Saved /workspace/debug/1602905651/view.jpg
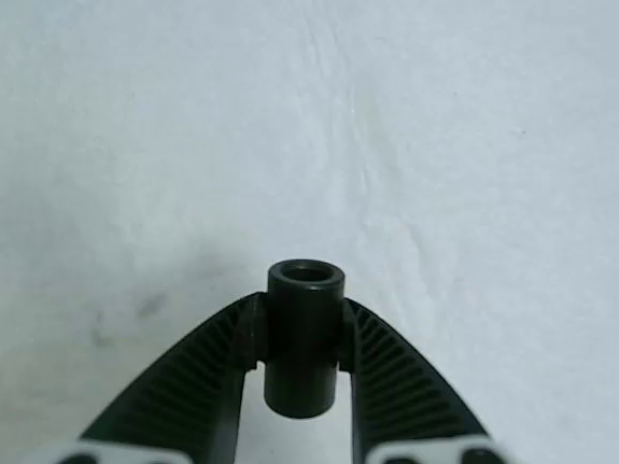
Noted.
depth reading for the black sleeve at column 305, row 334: 12.6 cm
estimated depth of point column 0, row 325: 18.5 cm
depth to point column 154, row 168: 19.3 cm
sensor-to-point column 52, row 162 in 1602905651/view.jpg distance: 19.8 cm
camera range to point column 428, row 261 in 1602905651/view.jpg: 17.6 cm
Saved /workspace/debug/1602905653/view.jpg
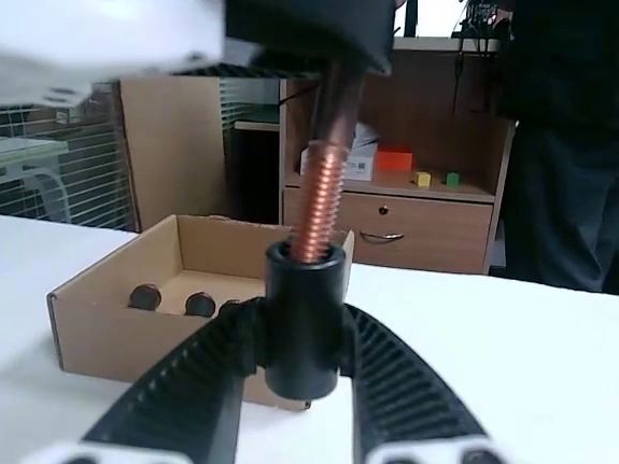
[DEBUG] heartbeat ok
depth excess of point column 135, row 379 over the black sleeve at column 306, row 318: 16.3 cm
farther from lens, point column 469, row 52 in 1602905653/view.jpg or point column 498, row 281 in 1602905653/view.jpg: point column 469, row 52 in 1602905653/view.jpg
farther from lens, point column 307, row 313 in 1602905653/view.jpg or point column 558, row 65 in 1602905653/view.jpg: point column 558, row 65 in 1602905653/view.jpg
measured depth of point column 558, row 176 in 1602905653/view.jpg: 95.5 cm
